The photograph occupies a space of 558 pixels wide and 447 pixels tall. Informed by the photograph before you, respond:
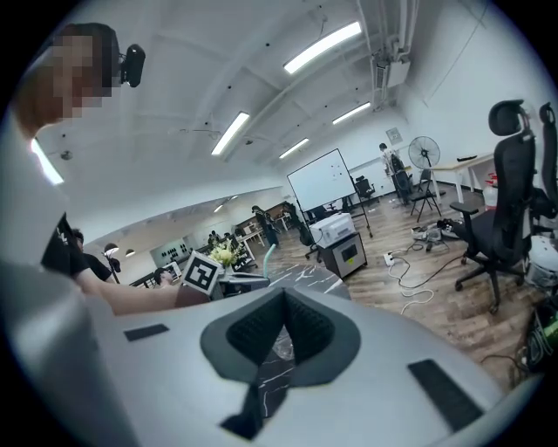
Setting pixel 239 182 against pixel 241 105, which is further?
pixel 239 182

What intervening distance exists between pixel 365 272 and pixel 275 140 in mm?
4667

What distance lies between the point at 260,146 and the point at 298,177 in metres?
2.56

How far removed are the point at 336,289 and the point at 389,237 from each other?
6.758 ft

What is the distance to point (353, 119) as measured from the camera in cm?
382.1

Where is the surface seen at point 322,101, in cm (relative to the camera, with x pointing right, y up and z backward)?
(110.4, 344.7, -289.4)

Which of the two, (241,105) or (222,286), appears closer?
(222,286)

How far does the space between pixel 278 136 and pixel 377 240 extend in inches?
167.92

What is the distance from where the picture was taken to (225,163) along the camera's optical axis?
4028mm

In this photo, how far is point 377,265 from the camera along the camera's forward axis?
140.1cm

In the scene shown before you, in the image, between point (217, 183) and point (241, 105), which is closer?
point (241, 105)

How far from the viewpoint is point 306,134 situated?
4.35 meters

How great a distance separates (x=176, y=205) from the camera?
276.5 centimetres

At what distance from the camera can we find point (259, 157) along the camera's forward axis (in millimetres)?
4978

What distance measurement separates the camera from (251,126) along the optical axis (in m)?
2.96

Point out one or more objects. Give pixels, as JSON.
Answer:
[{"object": "straw", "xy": [266, 260]}]

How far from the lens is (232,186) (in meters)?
4.05

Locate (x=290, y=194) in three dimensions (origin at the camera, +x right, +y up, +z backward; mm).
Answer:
(294, 1132, -5257)
